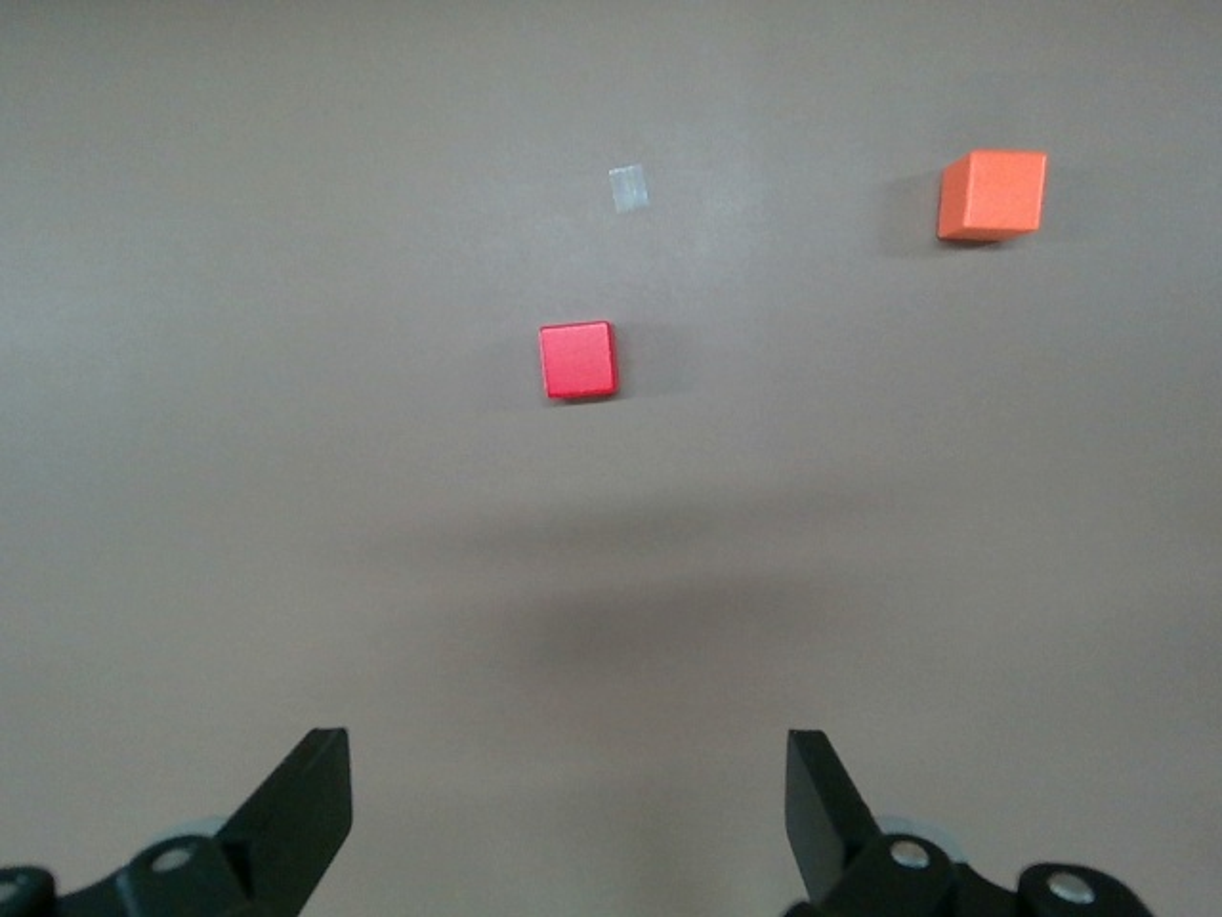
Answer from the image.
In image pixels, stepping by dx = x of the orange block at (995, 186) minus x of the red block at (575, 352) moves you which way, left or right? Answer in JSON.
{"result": "right"}

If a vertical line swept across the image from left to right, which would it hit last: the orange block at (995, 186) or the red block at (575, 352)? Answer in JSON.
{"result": "the orange block"}

